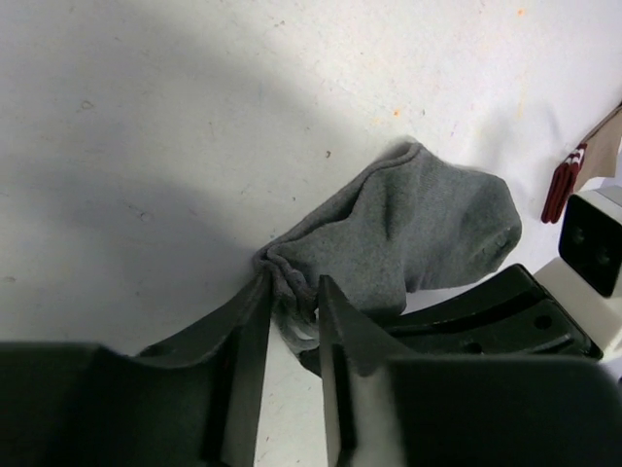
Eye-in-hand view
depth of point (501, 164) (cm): 28.2
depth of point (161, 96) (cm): 10.3
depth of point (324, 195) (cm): 16.3
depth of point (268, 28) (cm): 11.5
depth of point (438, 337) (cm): 18.5
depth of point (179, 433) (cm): 6.1
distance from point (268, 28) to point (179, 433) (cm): 11.0
